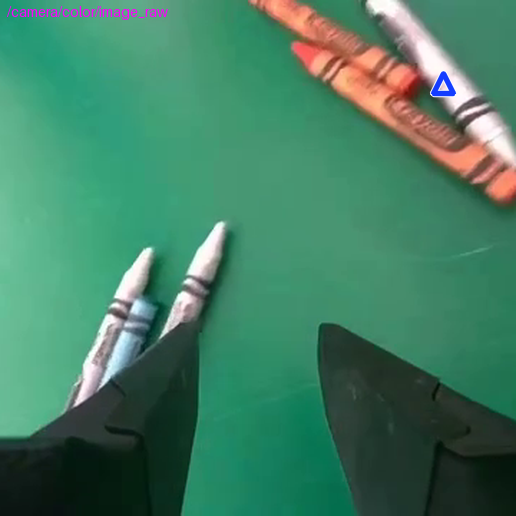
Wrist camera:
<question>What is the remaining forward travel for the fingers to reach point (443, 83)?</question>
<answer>4.8 cm.</answer>
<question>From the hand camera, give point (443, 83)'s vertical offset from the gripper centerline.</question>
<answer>5.8 cm up in the wrist view.</answer>
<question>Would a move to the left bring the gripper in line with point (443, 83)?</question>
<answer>no</answer>
